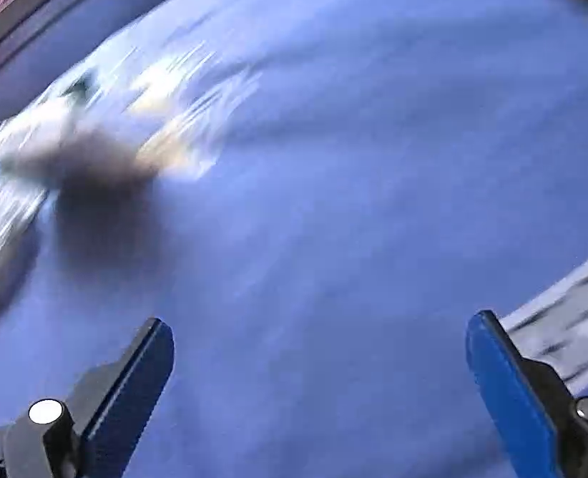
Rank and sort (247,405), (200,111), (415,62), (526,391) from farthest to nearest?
(200,111)
(415,62)
(247,405)
(526,391)

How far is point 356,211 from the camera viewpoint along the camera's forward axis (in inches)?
6.75

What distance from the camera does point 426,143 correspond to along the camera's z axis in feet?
0.562

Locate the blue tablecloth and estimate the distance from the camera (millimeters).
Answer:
(350,164), 183 millimeters

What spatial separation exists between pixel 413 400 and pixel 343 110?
0.132 meters

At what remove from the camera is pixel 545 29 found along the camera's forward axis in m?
0.167

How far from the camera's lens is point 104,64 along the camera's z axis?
36.7 cm

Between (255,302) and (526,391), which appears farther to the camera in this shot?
(255,302)

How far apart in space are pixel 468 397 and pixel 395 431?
0.025 metres

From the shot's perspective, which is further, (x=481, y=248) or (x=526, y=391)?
(x=481, y=248)

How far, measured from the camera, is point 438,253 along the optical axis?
14.9cm

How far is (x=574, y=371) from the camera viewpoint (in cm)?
11.1

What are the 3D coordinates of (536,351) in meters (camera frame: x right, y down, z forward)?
(0.075, 0.037, 0.119)

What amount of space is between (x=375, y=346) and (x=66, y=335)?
16.1cm

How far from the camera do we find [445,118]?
0.566 ft

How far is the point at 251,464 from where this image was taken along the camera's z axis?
13.8 cm

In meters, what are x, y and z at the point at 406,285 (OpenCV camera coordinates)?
(0.039, 0.017, 0.149)

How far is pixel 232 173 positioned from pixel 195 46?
0.143 m
